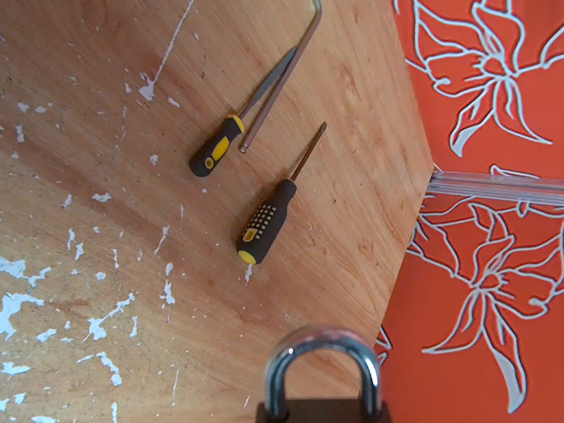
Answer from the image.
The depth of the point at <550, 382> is 534 millimeters.
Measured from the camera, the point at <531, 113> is 585 millimeters away.
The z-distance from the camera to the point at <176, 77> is 292 millimeters.
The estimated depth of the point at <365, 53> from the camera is 495 millimeters.
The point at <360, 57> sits 488 millimeters from the camera.
